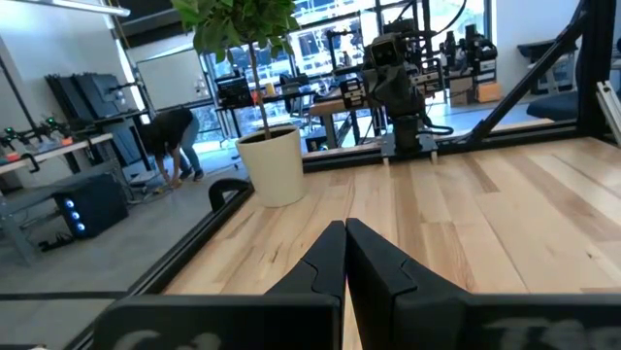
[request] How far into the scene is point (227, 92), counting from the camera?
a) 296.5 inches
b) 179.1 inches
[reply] b
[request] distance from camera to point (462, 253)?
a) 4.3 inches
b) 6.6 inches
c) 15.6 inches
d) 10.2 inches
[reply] c
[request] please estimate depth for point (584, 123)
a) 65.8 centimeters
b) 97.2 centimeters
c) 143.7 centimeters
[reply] a
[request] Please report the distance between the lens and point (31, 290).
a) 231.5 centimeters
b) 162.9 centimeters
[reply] a
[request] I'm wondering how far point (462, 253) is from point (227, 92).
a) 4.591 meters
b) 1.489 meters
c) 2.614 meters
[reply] a
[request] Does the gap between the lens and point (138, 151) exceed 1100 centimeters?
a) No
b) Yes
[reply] a
